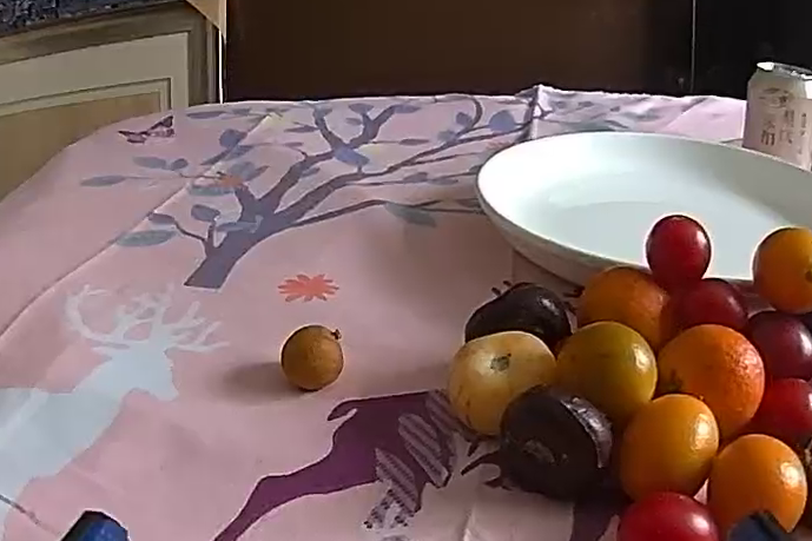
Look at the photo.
For the dark brown fruit at (556,443) to get to the small yellow-brown fruit at (315,357), it must be dragged across the image to the left.
For horizontal centring in the image, the small red tomato at (668,533) has to move to the left.
The way the white plate at (576,198) must go, vertically in the frame, to land at the small yellow-brown fruit at (315,357) is down.
With the small yellow-brown fruit at (315,357) as reference, camera depth of the small red tomato at (668,533): closer.
The horizontal direction the small yellow-brown fruit at (315,357) must move in the image to reach the white plate at (576,198) is right.
Distance to the camera of the dark brown fruit at (556,443), compared with the white plate at (576,198): closer.
